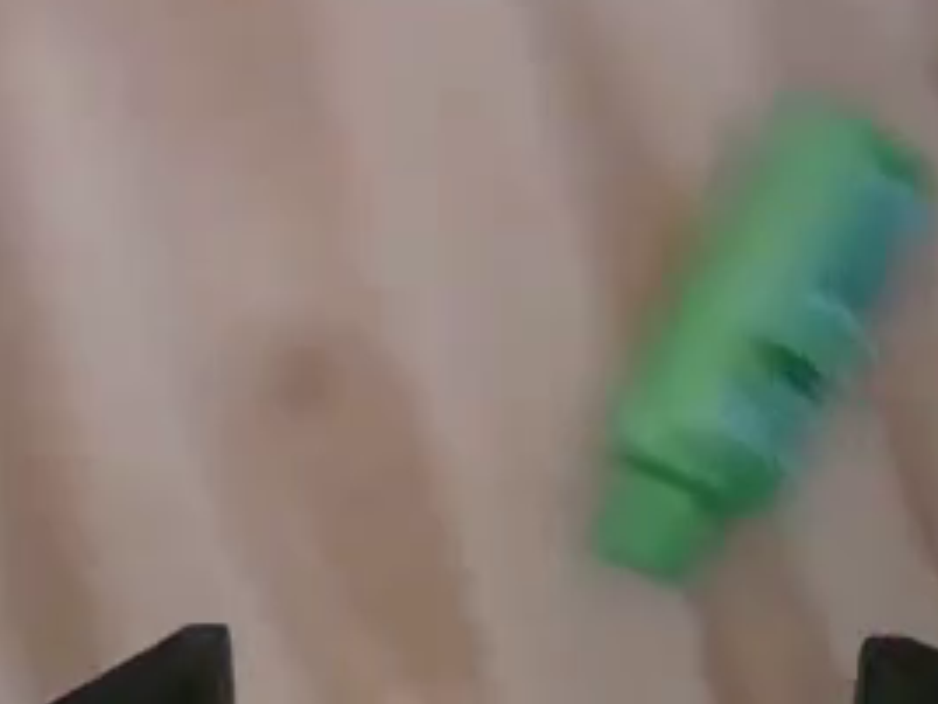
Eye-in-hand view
> the little green bottle, width
a: 0.6 in
b: 0.3 in
c: 1.5 in
d: 0.9 in
c
> Report the longest visible dimension of the little green bottle.
a: 8.3 in
b: 17.8 in
c: 1.8 in
d: 3.9 in
d
> I want to know how far the little green bottle is from the camera.
a: 11.8 in
b: 8.3 in
c: 5.9 in
d: 4.2 in
b
